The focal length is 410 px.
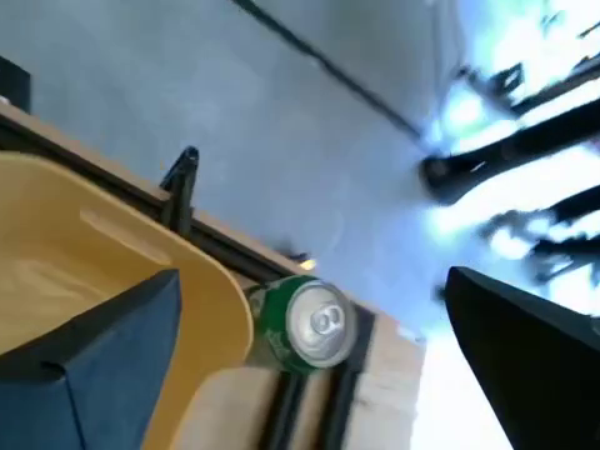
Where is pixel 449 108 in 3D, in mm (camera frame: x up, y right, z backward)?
(619, 788, -2194)

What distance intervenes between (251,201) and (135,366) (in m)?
1.341

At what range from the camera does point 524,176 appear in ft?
7.937

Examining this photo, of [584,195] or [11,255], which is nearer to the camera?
[11,255]

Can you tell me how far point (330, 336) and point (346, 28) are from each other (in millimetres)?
1921

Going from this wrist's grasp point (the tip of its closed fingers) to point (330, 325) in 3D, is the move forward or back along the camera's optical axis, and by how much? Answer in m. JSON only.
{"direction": "forward", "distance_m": 0.163}

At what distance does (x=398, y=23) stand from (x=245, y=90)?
43.28 inches

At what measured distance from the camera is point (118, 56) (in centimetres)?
125.3

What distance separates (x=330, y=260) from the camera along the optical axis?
1.547m

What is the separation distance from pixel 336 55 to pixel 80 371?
1934 mm

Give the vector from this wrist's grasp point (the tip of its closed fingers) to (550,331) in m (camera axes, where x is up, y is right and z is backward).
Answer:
(-0.001, 0.040, 0.034)

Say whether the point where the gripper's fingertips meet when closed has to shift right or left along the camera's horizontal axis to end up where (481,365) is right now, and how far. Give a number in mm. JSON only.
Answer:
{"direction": "right", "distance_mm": 37}

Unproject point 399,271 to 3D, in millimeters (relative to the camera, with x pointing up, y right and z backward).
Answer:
(-198, 416, -1741)

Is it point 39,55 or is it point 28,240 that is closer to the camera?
point 28,240

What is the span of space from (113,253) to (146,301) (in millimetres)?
200

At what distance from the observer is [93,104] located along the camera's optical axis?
1.176 meters

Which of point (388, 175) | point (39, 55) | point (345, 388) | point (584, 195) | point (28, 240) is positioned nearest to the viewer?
point (28, 240)

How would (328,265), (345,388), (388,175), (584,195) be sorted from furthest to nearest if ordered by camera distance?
(584,195) → (388,175) → (328,265) → (345,388)

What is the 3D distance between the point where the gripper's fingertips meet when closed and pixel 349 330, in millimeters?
181

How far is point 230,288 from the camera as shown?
0.834ft

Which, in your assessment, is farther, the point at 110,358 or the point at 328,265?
the point at 328,265

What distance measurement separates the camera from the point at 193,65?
1399 millimetres

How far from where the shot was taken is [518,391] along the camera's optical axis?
84 mm

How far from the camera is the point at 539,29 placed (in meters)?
3.045

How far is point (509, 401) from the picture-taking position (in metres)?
0.087

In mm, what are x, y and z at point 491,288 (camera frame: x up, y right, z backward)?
(-14, 44, -95)

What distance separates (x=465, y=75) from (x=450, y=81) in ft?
0.503
